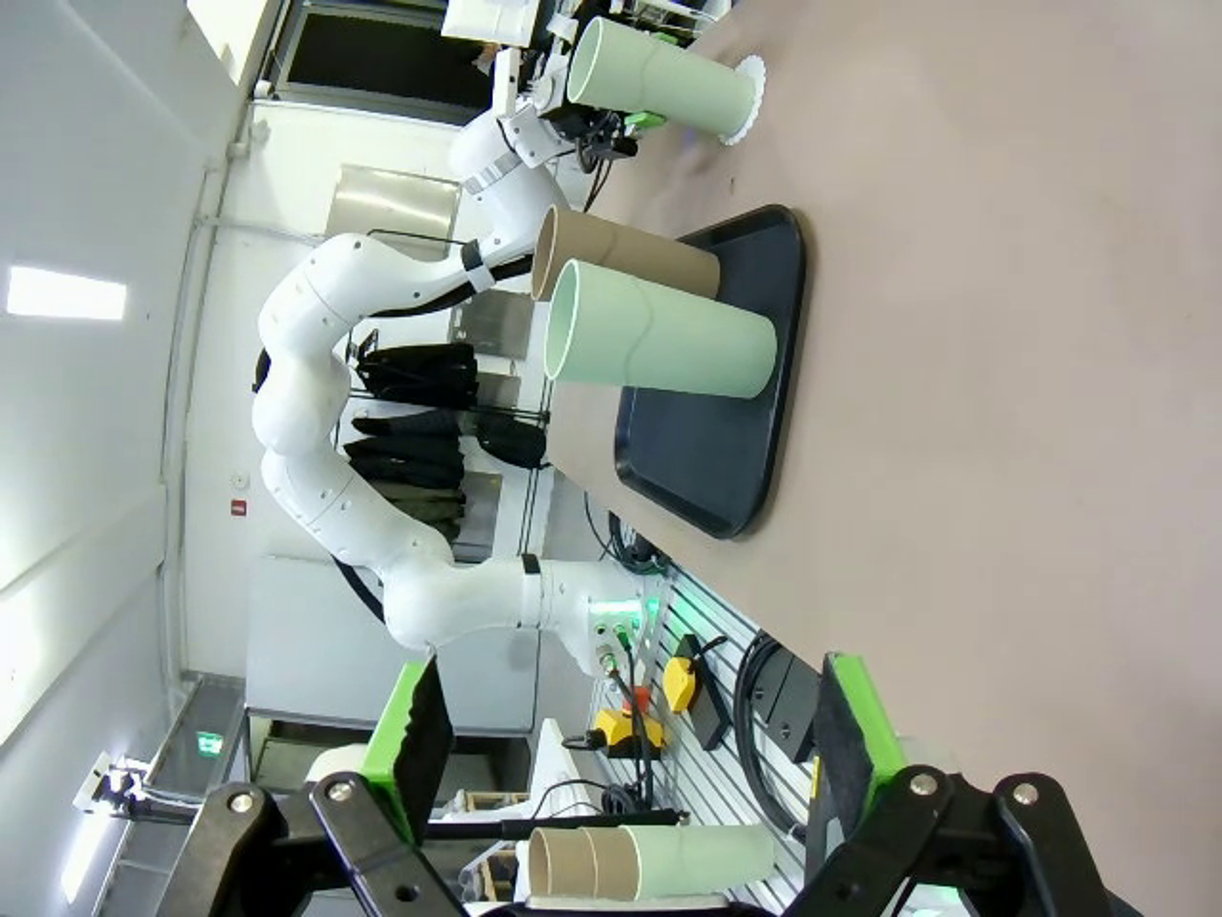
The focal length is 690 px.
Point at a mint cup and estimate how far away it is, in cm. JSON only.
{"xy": [621, 329], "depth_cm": 45.3}
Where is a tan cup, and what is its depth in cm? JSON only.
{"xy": [569, 234], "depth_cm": 54.5}
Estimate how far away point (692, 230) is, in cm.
68.1
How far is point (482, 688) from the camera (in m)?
4.604
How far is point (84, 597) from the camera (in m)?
2.504
